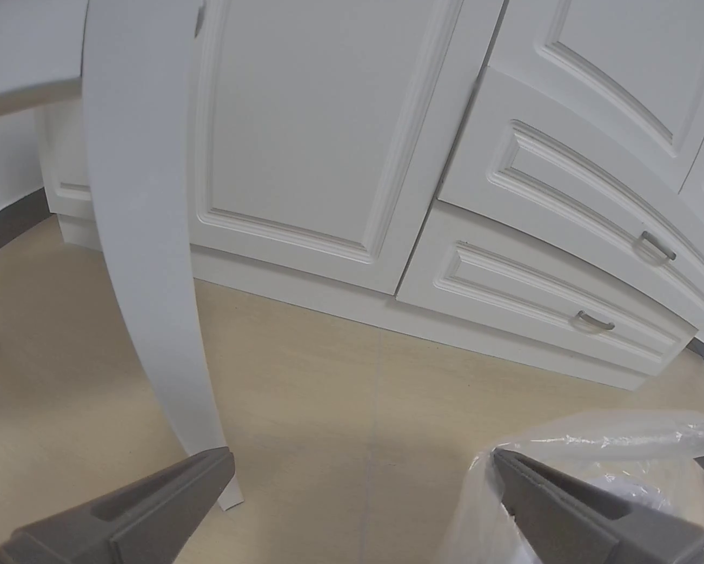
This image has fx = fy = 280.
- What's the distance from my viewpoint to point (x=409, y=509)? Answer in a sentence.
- The distance between the lens and point (x=409, y=509) is 26.4 cm.
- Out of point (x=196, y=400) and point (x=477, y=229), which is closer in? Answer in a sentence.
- Between point (x=196, y=400) and point (x=477, y=229), the lens is nearest to point (x=196, y=400).
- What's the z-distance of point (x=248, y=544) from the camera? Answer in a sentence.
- The camera sees point (x=248, y=544) at a depth of 19.8 cm.
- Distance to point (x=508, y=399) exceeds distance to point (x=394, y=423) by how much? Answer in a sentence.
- From the viewpoint, point (x=508, y=399) is farther than point (x=394, y=423) by approximately 8.1 cm.
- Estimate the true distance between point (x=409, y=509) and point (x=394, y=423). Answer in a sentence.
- Measured point to point, point (x=409, y=509) and point (x=394, y=423) are 12.2 cm apart.
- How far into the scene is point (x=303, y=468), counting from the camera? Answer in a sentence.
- Point (x=303, y=468) appears at a camera distance of 28.5 cm.
